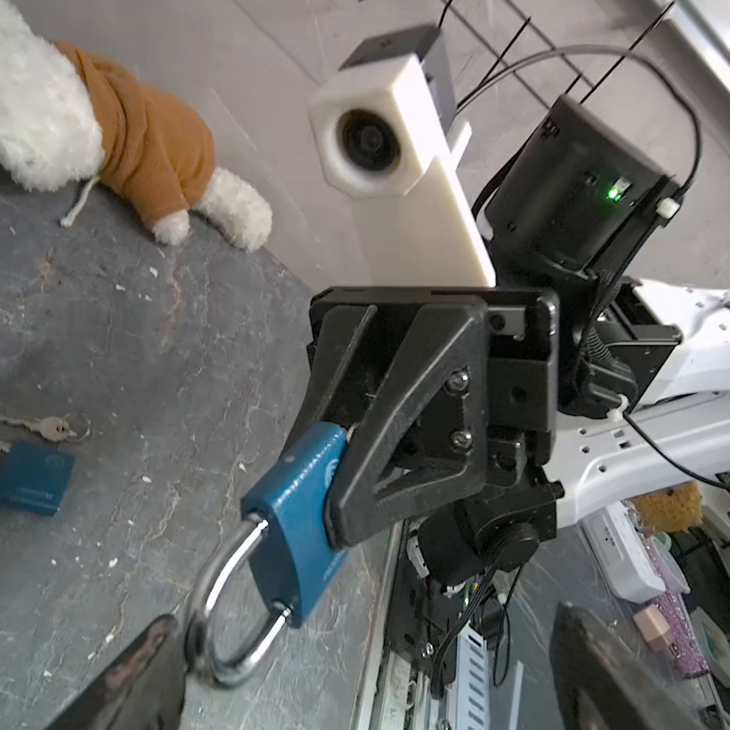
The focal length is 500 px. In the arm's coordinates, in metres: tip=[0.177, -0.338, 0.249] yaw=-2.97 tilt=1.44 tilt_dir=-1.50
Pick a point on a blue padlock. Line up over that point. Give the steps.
Blue padlock: pixel (292, 528)
Going straight down, the gripper lands: below the picture
Offset right in the picture ≈ -0.015 m
Offset up in the picture ≈ 0.027 m
Picture right, in the arm's axes = (cos(yaw), sin(yaw)) = (cos(-2.97), sin(-2.97)) = (-0.985, -0.171)
Picture up, in the arm's axes = (-sin(yaw), cos(yaw)) = (0.171, -0.985)
Move = offset right × picture right + offset up × picture up = -0.015 × (-0.985, -0.171) + 0.027 × (0.171, -0.985) = (0.019, -0.024) m
New position = tip + move = (0.177, -0.338) + (0.019, -0.024) = (0.196, -0.362) m
Length of the move = √(0.019² + (-0.024)²) = 0.031 m
Already lined up (within 0.02 m)? 0.031 ≥ 0.02, so no
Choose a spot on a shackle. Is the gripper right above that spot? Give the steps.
Shackle: pixel (213, 595)
Going straight down, the gripper lands: below the picture
Offset right in the picture ≈ -0.027 m
Offset up in the picture ≈ 0.011 m
Picture right, in the arm's axes = (cos(yaw), sin(yaw)) = (cos(-2.97), sin(-2.97)) = (-0.985, -0.171)
Picture up, in the arm's axes = (-sin(yaw), cos(yaw)) = (0.171, -0.985)
Move = offset right × picture right + offset up × picture up = -0.027 × (-0.985, -0.171) + 0.011 × (0.171, -0.985) = (0.028, -0.006) m
New position = tip + move = (0.177, -0.338) + (0.028, -0.006) = (0.205, -0.344) m
Length of the move = √(0.028² + (-0.006)²) = 0.029 m
Lined up (within 0.02 m)? 0.029 ≥ 0.02, so no
